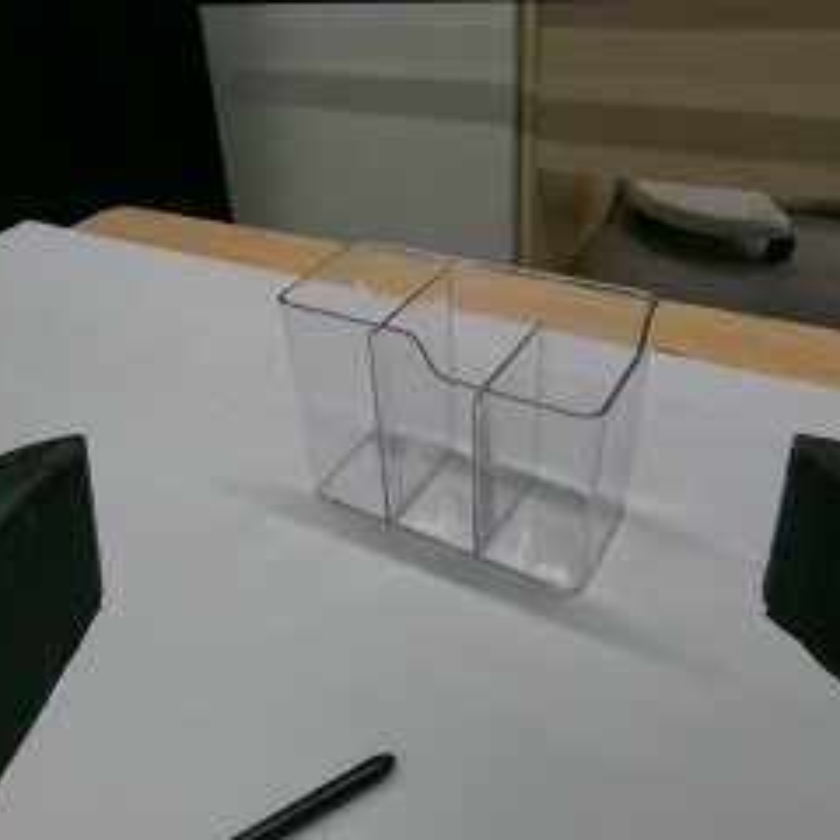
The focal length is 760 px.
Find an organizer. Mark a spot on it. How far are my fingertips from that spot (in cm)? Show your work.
Where the fingertips would meet: at (422, 463), depth ~ 11.2 cm
Organizer: at (470, 362), depth ~ 31.8 cm
Ahead = object depth - fingertip depth = 31.8 - 11.2 = 20.6 cm
Right of the fingertips ~ 3.6 cm
Down from the fingertips ~ -3.0 cm
Straight-line distance = sqrt(ahead**2 + right**2 + down**2) = sqrt(20.6**2 + 3.6**2 + (-3.0)**2) = 21.1 cm
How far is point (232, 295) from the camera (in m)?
0.522
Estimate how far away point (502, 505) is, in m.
0.280
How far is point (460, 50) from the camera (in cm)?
141.7
